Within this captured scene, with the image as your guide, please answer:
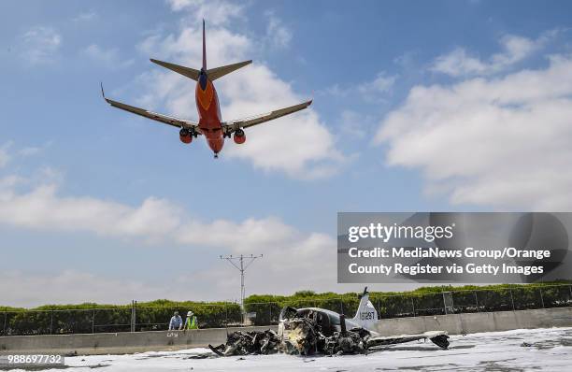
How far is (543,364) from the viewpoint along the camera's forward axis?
12781 millimetres

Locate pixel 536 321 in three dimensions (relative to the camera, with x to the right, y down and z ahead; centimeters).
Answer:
(1398, 755, 2831)

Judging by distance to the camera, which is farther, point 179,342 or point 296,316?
point 179,342

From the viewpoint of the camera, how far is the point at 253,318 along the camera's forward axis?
31.5 metres

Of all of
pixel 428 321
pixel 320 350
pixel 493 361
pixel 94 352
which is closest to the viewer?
pixel 493 361

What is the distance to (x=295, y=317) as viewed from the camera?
17656mm

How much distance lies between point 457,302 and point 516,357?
20.6 meters

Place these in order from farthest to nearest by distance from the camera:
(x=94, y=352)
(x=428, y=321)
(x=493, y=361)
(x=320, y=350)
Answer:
1. (x=428, y=321)
2. (x=94, y=352)
3. (x=320, y=350)
4. (x=493, y=361)

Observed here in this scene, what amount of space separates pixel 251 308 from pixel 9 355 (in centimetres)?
1386

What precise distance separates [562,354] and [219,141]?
2151 centimetres

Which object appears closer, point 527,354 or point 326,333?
point 527,354

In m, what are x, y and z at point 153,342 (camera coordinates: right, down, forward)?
(-6.33, 7.50, 24.25)

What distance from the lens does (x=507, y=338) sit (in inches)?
880

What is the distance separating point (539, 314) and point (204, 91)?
73.4 feet

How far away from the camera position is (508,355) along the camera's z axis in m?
15.4

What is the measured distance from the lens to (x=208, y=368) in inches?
575

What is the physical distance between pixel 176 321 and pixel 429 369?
16408 millimetres

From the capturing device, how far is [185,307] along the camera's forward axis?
32.2 metres

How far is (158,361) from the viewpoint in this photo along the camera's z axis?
60.3 ft

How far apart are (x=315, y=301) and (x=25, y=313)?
17.7 metres

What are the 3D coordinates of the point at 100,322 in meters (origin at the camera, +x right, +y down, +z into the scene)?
(-11.09, 8.19, 30.27)

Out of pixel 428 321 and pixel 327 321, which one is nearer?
pixel 327 321

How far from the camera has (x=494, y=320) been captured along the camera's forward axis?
92.5ft
